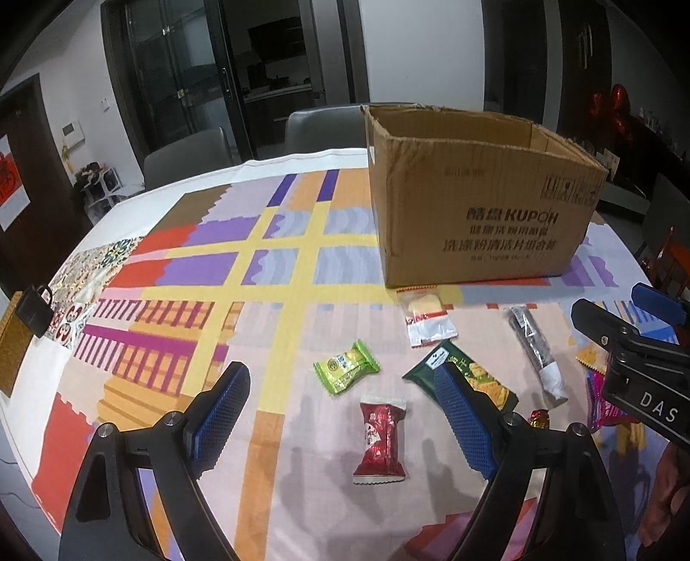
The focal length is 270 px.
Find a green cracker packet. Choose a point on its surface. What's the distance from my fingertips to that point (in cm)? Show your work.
Where the fingertips would meet: at (341, 362), depth ~ 13.1 cm
Green cracker packet: at (341, 370), depth ~ 20.2 cm
Ahead = object depth - fingertip depth = 20.2 - 13.1 = 7.1 cm
Right of the fingertips ~ 0.0 cm
Down from the fingertips ~ 2.6 cm
Straight-line distance = sqrt(ahead**2 + right**2 + down**2) = sqrt(7.1**2 + 0.0**2 + 2.6**2) = 7.6 cm
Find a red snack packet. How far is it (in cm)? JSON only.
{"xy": [379, 466], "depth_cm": 14.6}
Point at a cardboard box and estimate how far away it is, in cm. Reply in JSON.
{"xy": [475, 195], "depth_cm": 17.8}
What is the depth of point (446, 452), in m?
0.16
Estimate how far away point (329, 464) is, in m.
0.16
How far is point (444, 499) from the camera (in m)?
0.13
